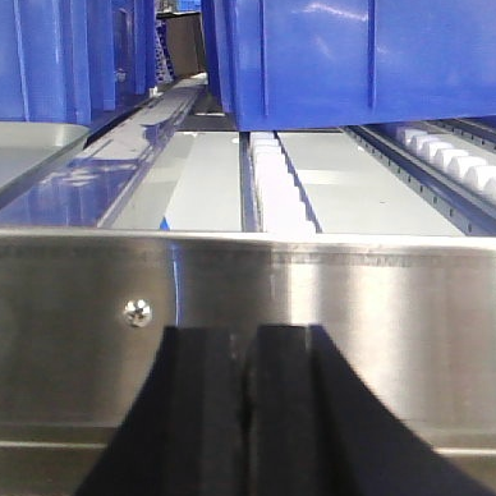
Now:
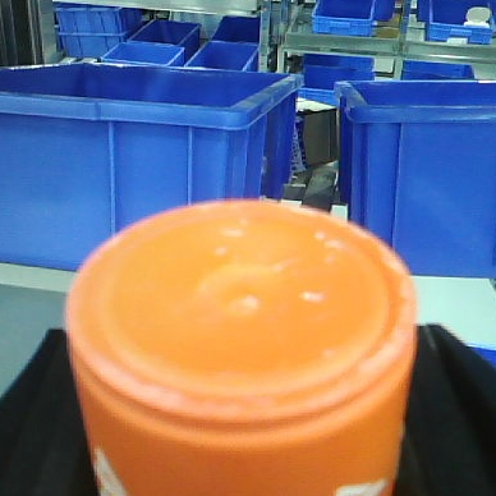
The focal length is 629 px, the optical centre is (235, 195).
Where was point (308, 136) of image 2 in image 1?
[173, 42]
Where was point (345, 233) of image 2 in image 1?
moved
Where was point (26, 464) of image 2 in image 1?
on the gripper
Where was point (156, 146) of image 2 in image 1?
out of view
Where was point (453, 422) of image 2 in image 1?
on the gripper
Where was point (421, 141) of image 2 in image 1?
out of view
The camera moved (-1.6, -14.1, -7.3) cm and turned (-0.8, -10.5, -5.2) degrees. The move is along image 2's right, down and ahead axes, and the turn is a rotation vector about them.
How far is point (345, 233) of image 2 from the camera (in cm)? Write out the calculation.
Match in image 1: it moved, so can't triangulate
Depth by eye ≈ 9.4 cm
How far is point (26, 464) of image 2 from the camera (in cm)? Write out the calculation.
Match in image 1: it moves with the camera, so can't triangulate
Depth by eye ≈ 8.9 cm
